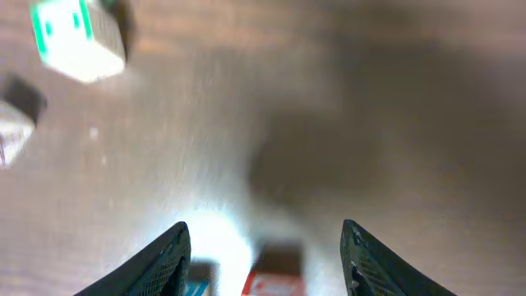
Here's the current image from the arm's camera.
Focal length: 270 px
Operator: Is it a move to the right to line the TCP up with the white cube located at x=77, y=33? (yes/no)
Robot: no
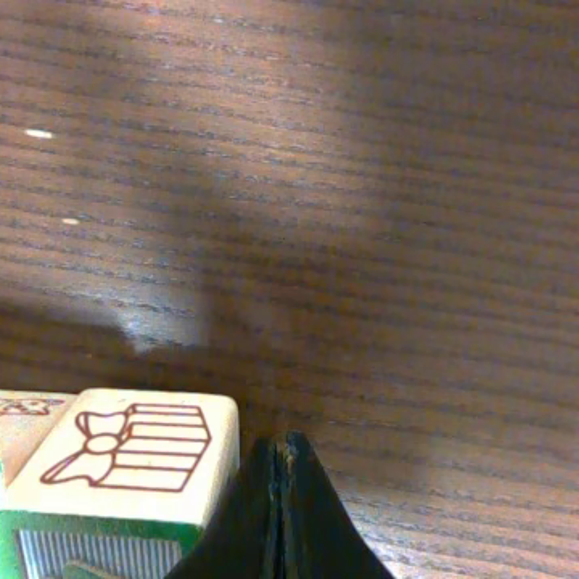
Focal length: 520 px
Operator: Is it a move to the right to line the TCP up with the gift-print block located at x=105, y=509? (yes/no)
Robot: no
